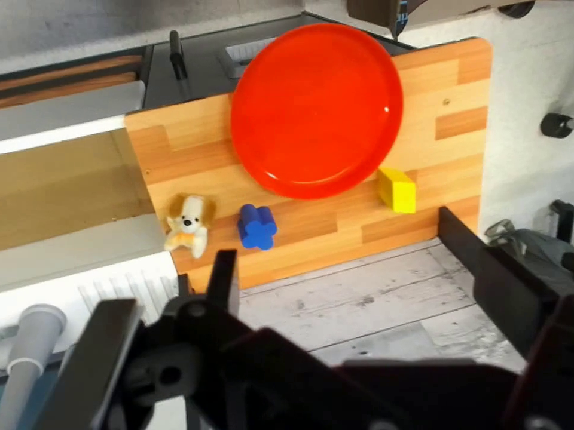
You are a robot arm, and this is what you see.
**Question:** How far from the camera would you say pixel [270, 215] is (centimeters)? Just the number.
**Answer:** 47.9

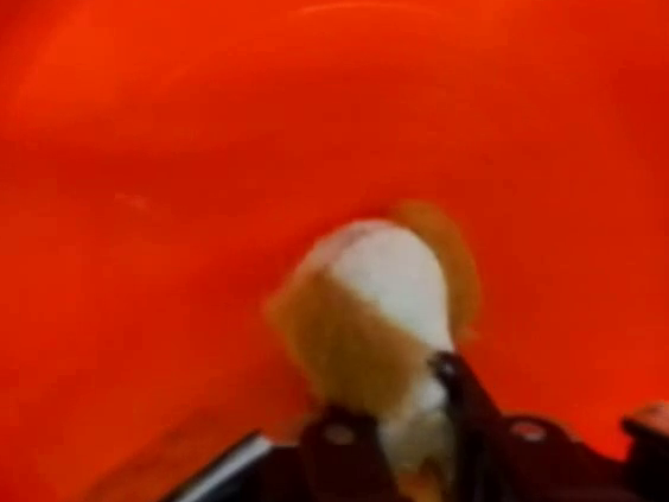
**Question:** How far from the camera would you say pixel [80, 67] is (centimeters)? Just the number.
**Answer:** 15.2

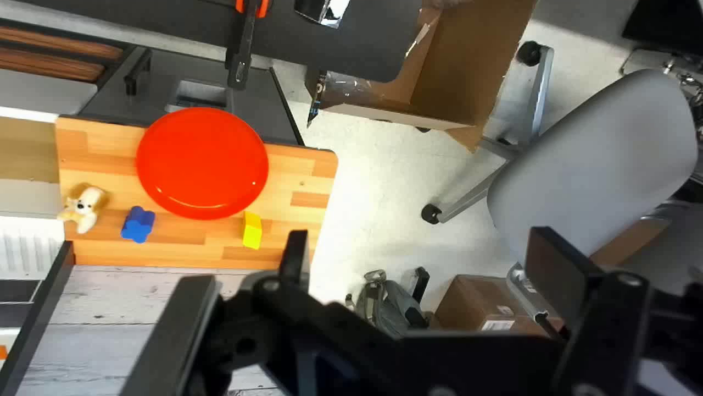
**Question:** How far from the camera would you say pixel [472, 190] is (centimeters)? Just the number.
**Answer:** 131.3

